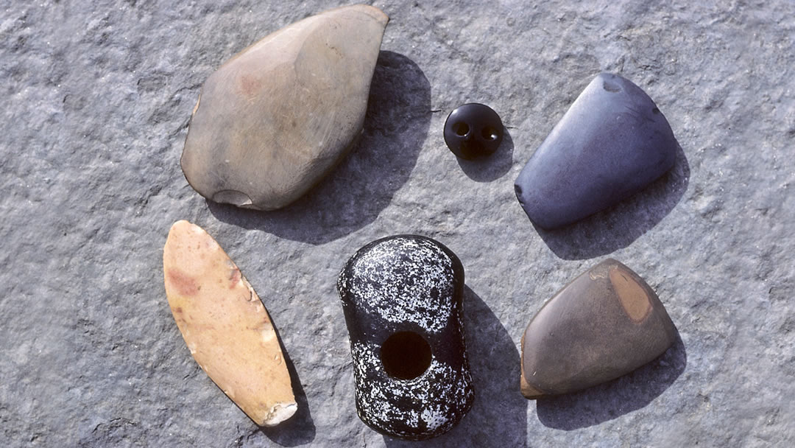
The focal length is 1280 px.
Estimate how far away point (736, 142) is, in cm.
55.3
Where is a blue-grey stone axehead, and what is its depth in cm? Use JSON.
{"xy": [597, 155], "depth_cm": 53.9}
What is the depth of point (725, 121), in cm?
55.5
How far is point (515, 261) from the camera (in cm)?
55.4
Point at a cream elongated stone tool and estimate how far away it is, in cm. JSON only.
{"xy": [227, 326], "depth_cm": 54.5}
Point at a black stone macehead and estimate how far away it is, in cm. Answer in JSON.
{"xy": [407, 337], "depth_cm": 53.1}
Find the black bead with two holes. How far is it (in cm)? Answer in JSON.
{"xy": [473, 130], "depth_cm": 54.7}
